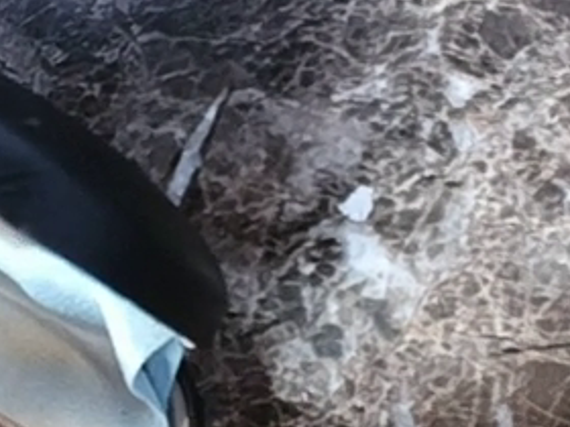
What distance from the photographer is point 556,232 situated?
0.334 feet

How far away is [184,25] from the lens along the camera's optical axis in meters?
0.124

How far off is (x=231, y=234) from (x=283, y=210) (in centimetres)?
1.0

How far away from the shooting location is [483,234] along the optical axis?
0.106 metres

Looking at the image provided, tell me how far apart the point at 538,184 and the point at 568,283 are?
0.016m

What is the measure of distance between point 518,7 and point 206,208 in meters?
0.063

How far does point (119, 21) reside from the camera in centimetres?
12.9

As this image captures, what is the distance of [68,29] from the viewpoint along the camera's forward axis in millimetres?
134

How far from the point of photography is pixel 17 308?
0.119m

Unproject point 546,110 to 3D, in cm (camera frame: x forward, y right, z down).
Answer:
(10.3, 4.1, -1.5)

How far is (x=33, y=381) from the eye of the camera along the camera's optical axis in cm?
12.0

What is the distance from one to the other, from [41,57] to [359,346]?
8.6 cm

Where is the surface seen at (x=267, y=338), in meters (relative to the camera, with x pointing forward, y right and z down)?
(0.117, -0.003, 0.021)

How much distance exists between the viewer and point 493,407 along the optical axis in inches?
4.09

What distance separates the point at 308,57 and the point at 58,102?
0.172ft

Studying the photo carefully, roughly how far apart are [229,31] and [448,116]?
1.65 inches

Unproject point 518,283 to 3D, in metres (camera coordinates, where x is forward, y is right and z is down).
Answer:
(0.103, 0.036, 0.011)

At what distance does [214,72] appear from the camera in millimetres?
122
